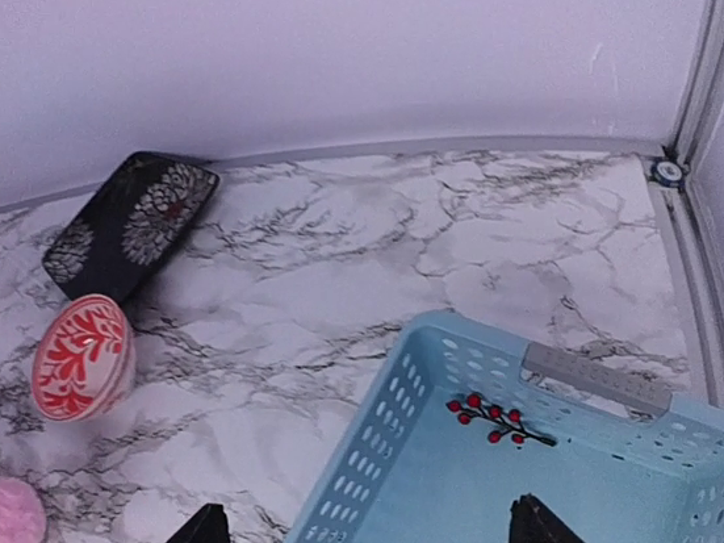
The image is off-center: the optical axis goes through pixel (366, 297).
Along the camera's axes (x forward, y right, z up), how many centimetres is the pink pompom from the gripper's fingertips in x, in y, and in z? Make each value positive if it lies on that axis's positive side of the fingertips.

[11.3, -23.7, -9.5]

